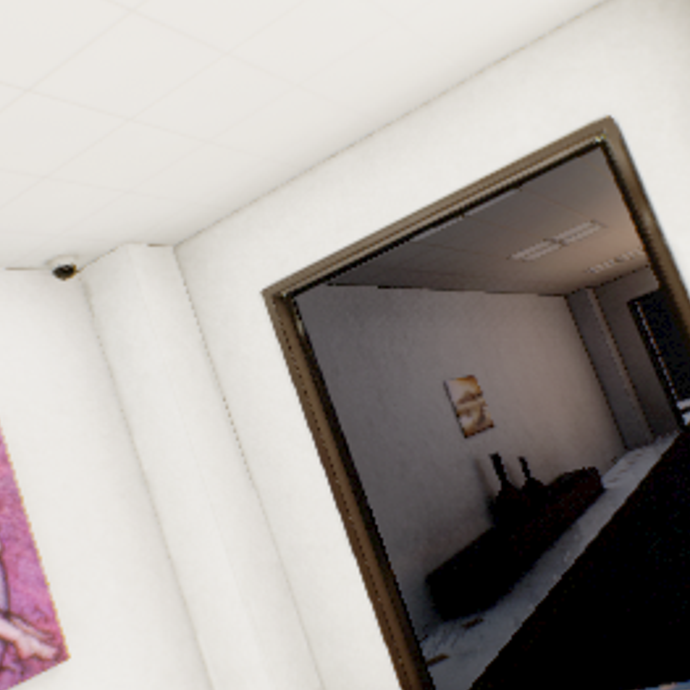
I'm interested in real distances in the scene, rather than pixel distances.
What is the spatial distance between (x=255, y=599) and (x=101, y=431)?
1.22m

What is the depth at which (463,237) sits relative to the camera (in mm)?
7517

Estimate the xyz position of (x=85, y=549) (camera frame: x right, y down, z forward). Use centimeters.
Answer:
(-127, 101, 413)

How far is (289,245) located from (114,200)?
101cm

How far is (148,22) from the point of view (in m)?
2.73

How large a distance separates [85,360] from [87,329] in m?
0.21

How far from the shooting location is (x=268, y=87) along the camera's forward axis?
3.46m

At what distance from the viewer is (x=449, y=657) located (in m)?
5.71

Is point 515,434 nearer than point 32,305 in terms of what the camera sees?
No

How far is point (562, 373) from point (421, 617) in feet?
24.1

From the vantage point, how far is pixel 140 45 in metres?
2.84

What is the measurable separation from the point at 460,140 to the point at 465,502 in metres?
4.83

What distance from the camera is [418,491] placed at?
292 inches

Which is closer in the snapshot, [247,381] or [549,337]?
[247,381]

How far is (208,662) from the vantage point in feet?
14.7

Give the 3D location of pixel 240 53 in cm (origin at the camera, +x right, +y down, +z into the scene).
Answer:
(-39, -108, 312)

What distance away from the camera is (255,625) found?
4.36 meters

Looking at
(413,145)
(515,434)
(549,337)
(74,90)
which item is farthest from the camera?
(549,337)

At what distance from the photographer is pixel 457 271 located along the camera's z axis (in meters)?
9.08

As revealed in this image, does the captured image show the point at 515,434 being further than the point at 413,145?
Yes

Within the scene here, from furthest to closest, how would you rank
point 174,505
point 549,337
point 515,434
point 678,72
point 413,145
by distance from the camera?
1. point 549,337
2. point 515,434
3. point 174,505
4. point 413,145
5. point 678,72

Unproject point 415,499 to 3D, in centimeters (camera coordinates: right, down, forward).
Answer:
(62, 135, 732)

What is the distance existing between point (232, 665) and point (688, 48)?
12.2 ft
